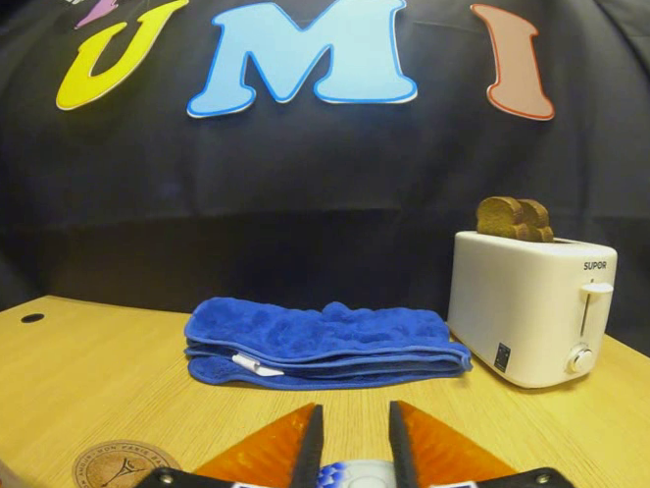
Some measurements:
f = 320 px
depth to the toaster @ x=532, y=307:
0.217 meters
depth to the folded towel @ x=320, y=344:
0.303 meters
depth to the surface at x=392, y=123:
0.413 meters
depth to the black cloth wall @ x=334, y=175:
0.425 meters
